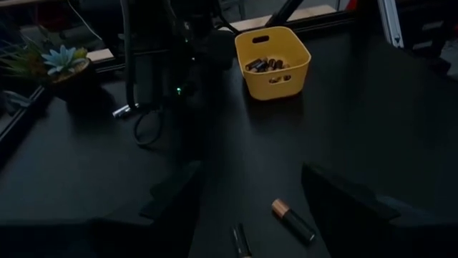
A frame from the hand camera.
left or right of the jaws: the pale battery at (x=122, y=111) Left
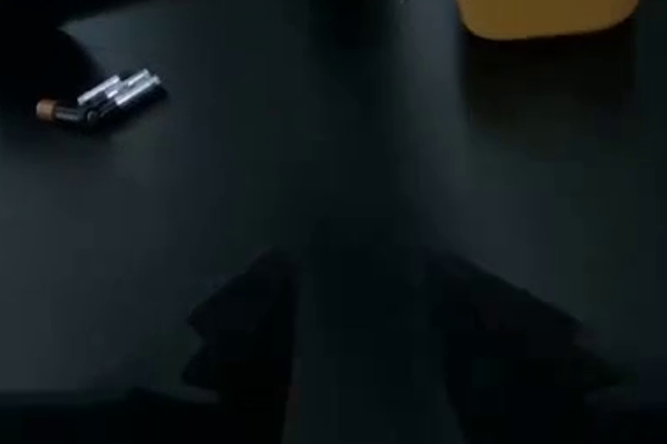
left or right of the jaws: the batteries at (x=100, y=99) Left
